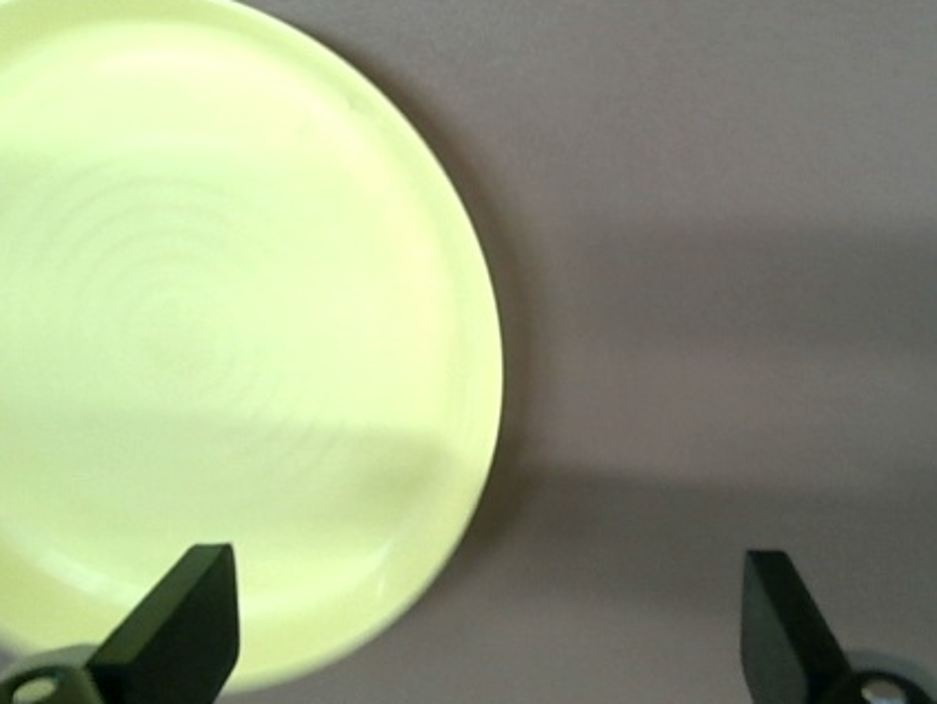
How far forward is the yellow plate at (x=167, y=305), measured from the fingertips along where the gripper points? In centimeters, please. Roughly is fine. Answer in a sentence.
Moving straight along its axis, the tool tip reaches the level of the yellow plate at (x=167, y=305) after 7 cm.
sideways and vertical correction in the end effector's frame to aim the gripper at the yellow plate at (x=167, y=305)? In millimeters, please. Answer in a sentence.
It's 91 mm left and 40 mm up in the gripper's frame.
